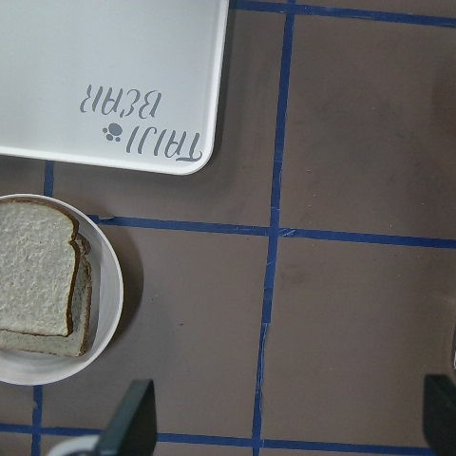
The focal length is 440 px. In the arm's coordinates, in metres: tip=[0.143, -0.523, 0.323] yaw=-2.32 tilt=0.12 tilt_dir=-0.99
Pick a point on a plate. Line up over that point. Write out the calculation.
Plate: at (11, 366)
Spot straight below the gripper: (257, 282)
Error right in the picture ≈ -0.263 m
Error up in the picture ≈ -0.082 m
Picture right, in the arm's axes = (cos(yaw), sin(yaw)) = (cos(-2.32), sin(-2.32)) = (-0.681, -0.732)
Picture up, in the arm's axes = (-sin(yaw), cos(yaw)) = (0.732, -0.681)
Move = error right × picture right + error up × picture up = -0.263 × (-0.681, -0.732) + (-0.082) × (0.732, -0.681) = (0.119, 0.248) m
New position = tip + move = (0.143, -0.523) + (0.119, 0.248) = (0.262, -0.275) m
Length of the move = √(0.119² + 0.248²) = 0.275 m
Lined up already (within 0.02 m)? 0.275 ≥ 0.02, so no
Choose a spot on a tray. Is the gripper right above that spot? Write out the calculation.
Tray: at (109, 83)
Spot straight below the gripper: (257, 282)
Error right in the picture ≈ -0.152 m
Error up in the picture ≈ 0.215 m
Picture right, in the arm's axes = (cos(yaw), sin(yaw)) = (cos(-2.32), sin(-2.32)) = (-0.681, -0.732)
Picture up, in the arm's axes = (-sin(yaw), cos(yaw)) = (0.732, -0.681)
Move = error right × picture right + error up × picture up = -0.152 × (-0.681, -0.732) + 0.215 × (0.732, -0.681) = (0.261, -0.035) m
New position = tip + move = (0.143, -0.523) + (0.261, -0.035) = (0.404, -0.558) m
Length of the move = √(0.261² + (-0.035)²) = 0.263 m
Lined up (within 0.02 m)? 0.263 ≥ 0.02, so no
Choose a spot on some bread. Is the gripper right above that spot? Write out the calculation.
Bread: at (22, 260)
Spot straight below the gripper: (257, 282)
Error right in the picture ≈ -0.233 m
Error up in the picture ≈ 0.032 m
Picture right, in the arm's axes = (cos(yaw), sin(yaw)) = (cos(-2.32), sin(-2.32)) = (-0.681, -0.732)
Picture up, in the arm's axes = (-sin(yaw), cos(yaw)) = (0.732, -0.681)
Move = error right × picture right + error up × picture up = -0.233 × (-0.681, -0.732) + 0.032 × (0.732, -0.681) = (0.182, 0.149) m
New position = tip + move = (0.143, -0.523) + (0.182, 0.149) = (0.325, -0.374) m
Length of the move = √(0.182² + 0.149²) = 0.235 m
Lined up (within 0.02 m)? 0.235 ≥ 0.02, so no
